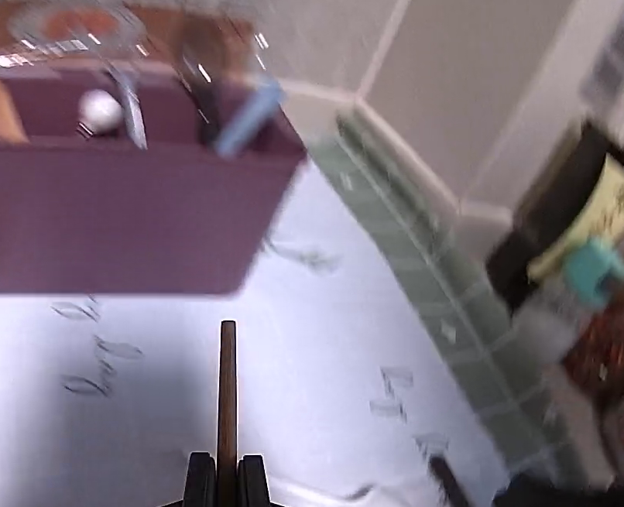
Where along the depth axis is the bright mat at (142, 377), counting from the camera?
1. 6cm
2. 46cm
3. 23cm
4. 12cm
3
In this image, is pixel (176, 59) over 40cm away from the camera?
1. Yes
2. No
2
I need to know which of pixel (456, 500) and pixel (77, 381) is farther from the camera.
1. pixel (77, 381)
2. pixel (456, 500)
2
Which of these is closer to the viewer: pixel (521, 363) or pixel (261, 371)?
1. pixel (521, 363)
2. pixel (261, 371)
2
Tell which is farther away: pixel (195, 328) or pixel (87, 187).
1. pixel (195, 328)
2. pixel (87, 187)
1
